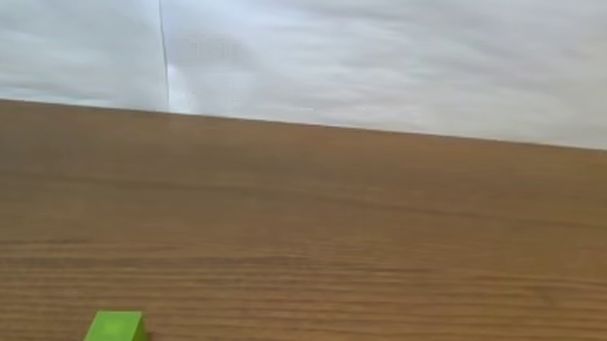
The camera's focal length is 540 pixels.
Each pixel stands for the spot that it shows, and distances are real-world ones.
the point at (77, 236) ↔ the point at (141, 238) distance	0.049 meters.
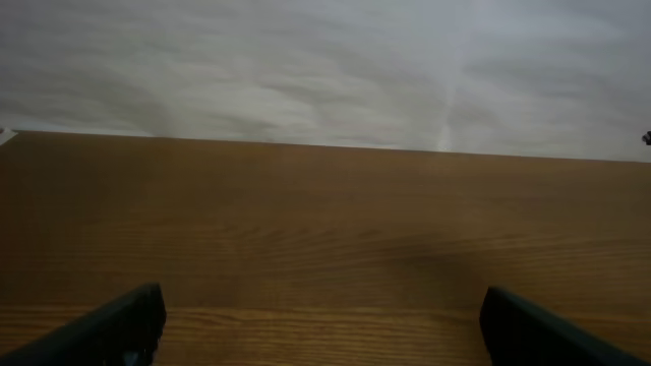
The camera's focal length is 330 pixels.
the point at (522, 19) ↔ the pale wall near (326, 61) distance	0.336 meters.
